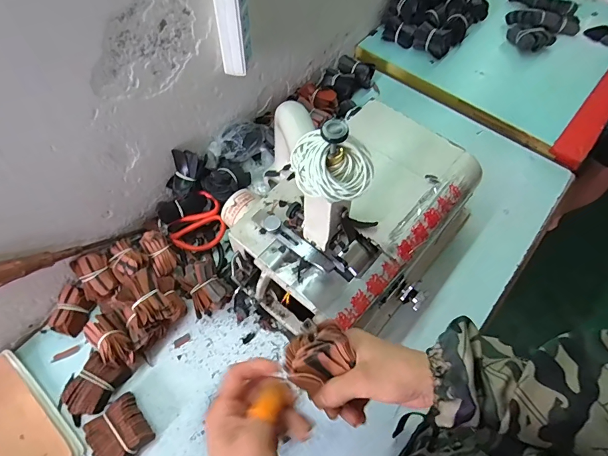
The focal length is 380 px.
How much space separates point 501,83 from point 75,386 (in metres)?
1.03

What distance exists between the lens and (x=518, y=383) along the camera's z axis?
1.019ft

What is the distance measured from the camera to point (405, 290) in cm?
58.2

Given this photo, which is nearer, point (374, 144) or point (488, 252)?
point (374, 144)

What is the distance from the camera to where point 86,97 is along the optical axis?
17.86 inches

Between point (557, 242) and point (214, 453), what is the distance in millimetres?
1720

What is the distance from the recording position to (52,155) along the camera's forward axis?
18.21 inches

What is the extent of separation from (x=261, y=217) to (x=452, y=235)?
1.170 feet

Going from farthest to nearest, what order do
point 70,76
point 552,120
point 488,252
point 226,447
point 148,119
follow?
point 552,120 → point 488,252 → point 148,119 → point 70,76 → point 226,447

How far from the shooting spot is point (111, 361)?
20.99 inches

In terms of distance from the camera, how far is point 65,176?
1.602 ft

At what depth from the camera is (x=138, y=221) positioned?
25.80 inches

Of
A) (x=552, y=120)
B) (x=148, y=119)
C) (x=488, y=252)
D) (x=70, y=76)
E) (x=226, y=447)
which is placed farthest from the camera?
(x=552, y=120)

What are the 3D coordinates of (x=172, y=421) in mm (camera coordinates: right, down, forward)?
(-188, 278, 543)

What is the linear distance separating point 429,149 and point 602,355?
355mm

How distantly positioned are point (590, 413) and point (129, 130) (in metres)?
0.59

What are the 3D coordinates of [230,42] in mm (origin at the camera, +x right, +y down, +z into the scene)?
(-101, -258, 525)

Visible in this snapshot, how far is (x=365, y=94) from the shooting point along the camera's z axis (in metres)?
0.84

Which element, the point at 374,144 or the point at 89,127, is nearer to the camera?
the point at 89,127

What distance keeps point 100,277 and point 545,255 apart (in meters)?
1.67

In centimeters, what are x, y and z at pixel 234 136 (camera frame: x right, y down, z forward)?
(-12.1, -16.0, 66.1)

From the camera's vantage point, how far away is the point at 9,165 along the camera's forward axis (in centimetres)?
44.7

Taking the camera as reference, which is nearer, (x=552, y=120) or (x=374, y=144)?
(x=374, y=144)
